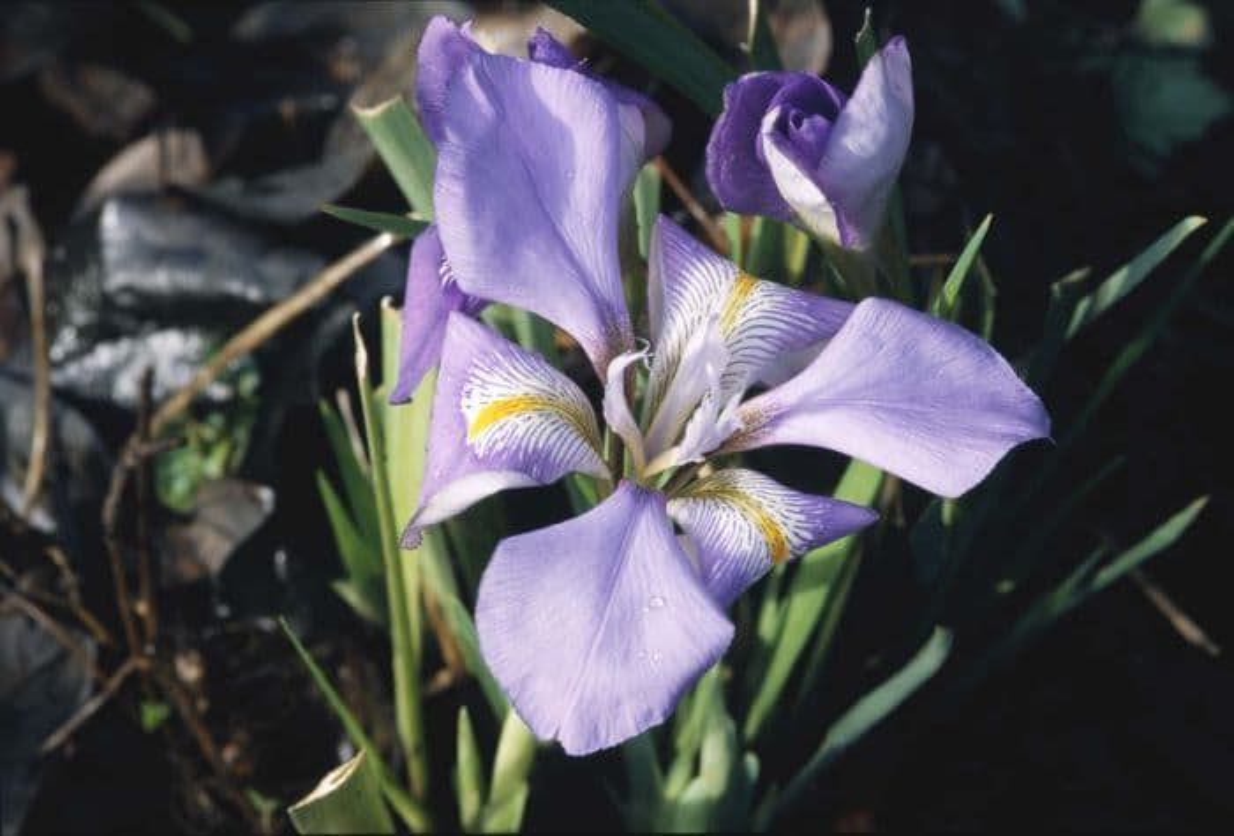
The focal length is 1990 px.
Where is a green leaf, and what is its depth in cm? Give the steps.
Location: (810, 598)
Edges: (750, 739), (866, 464)
Apparent span = √((866 − 750)² + (739 − 464)²) = 298 px
Actual span ≈ 3.8 cm
Depth = focal length × actual span ÷ apparent span = 1990 × 3.8 ÷ 298 = 25.4 cm
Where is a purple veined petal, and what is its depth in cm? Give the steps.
Location: (901, 401)
Edges: (743, 404), (1042, 408)
Apparent span = √((1042 − 743)² + (408 − 404)²) = 299 px
Actual span ≈ 3.3 cm
Depth = focal length × actual span ÷ apparent span = 1990 × 3.3 ÷ 299 = 22.0 cm
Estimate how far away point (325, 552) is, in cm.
32.3
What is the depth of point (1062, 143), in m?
0.383
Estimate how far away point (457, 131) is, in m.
0.219
